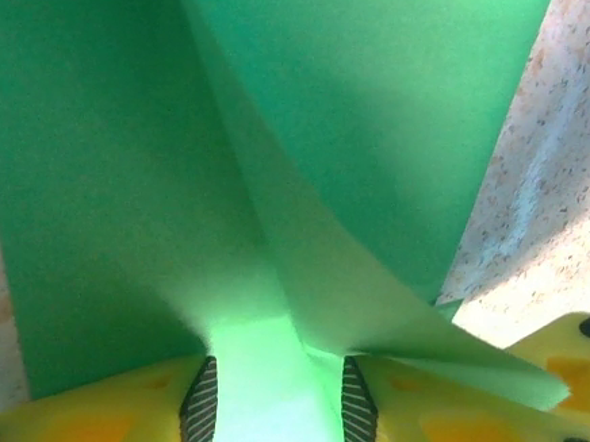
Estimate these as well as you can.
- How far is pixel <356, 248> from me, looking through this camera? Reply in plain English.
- It's 9.9 cm away.
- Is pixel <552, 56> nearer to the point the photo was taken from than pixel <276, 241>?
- No
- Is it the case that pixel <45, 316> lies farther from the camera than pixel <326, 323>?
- No
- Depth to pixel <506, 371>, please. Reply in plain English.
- Its depth is about 11.1 cm.
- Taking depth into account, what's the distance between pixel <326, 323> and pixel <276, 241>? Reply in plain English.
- I'd say 2.7 cm.
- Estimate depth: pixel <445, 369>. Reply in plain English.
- Somewhere near 11.4 cm.
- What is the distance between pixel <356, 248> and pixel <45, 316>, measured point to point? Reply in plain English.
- Best guess: 5.4 cm.
